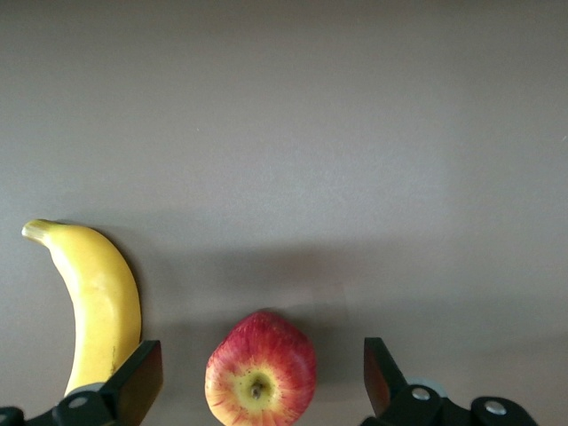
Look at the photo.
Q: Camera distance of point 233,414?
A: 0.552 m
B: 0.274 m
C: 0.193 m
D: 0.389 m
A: C: 0.193 m
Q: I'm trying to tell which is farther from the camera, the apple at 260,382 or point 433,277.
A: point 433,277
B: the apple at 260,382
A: A: point 433,277
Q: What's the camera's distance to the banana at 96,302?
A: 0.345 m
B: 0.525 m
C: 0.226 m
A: C: 0.226 m
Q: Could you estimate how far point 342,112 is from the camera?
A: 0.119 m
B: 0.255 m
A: B: 0.255 m
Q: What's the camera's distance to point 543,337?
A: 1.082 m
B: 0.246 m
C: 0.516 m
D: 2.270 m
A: B: 0.246 m
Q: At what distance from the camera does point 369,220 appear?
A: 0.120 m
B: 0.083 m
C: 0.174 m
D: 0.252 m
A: D: 0.252 m
